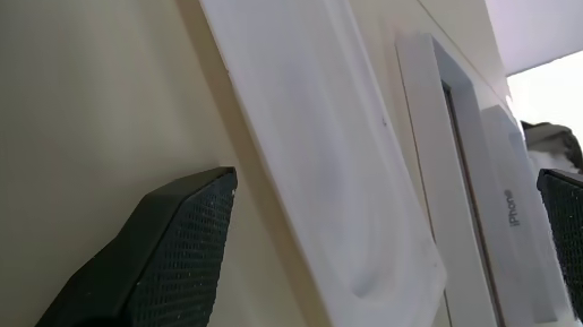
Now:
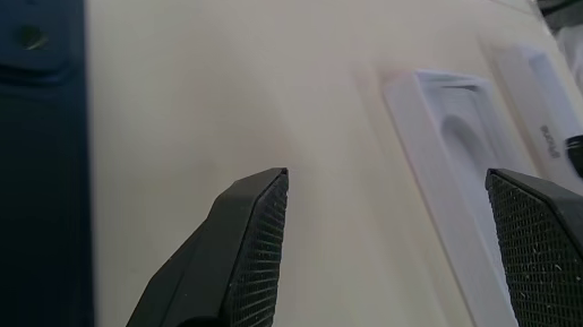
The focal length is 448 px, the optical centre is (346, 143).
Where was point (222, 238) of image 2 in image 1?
on the gripper
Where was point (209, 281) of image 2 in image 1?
on the gripper
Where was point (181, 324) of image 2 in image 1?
on the gripper
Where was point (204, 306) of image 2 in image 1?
on the gripper
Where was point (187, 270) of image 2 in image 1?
on the gripper
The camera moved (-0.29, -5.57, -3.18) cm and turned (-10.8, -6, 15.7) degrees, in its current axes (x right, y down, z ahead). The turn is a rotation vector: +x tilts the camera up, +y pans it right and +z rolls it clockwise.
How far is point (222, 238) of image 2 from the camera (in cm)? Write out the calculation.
In image 1: it moves with the camera, so can't triangulate
Depth by eye ≈ 7.0 cm
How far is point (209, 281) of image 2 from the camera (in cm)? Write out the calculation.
In image 1: it moves with the camera, so can't triangulate
Depth by eye ≈ 6.3 cm
